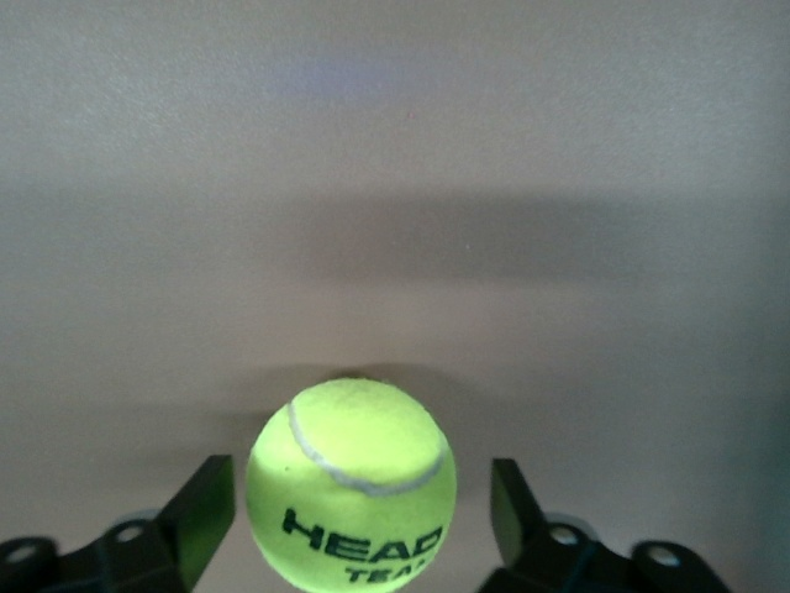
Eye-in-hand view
Prompt: What's the distance to the tennis ball from the camera position, in centimeters? A rough figure will do. Tell me briefly.
Response: Looks like 13 centimeters.

Prompt: vertical offset of the tennis ball from the tool axis in the gripper's own frame, in centimeters? A rough figure will do. Answer in a sentence.
Response: Offset is 2 centimeters up.

